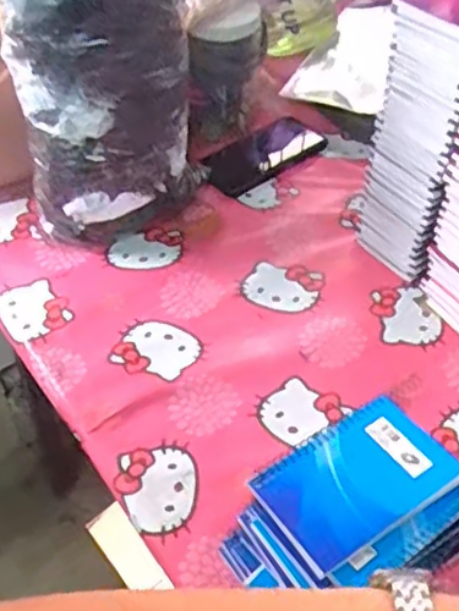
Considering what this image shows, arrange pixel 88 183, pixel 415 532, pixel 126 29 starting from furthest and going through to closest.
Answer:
pixel 88 183
pixel 126 29
pixel 415 532

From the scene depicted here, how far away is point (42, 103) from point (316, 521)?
1.536 feet

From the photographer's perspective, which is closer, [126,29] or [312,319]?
[126,29]

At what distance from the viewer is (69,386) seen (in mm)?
709

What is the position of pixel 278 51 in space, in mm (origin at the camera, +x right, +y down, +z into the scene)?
(71, -370, 1107)

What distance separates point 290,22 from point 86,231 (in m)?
0.486

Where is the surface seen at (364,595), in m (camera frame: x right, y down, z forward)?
(0.057, 0.123, 0.326)

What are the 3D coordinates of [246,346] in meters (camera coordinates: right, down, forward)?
(0.017, 0.040, 0.747)

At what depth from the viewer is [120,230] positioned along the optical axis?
82.6cm

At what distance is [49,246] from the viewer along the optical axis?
0.830 meters

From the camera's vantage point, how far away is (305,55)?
1077mm

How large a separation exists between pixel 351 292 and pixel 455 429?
0.598 feet

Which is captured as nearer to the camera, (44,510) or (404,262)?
(404,262)

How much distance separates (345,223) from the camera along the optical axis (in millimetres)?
868

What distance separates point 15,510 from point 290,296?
79.3cm

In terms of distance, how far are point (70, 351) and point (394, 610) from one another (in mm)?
483

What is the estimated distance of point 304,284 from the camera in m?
0.812

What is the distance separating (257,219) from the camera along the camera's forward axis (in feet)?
2.879

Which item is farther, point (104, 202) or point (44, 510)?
point (44, 510)

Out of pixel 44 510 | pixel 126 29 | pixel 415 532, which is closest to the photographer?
pixel 415 532

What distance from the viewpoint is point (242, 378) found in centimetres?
72.1

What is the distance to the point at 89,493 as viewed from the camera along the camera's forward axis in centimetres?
138.2

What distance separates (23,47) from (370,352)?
43.5cm
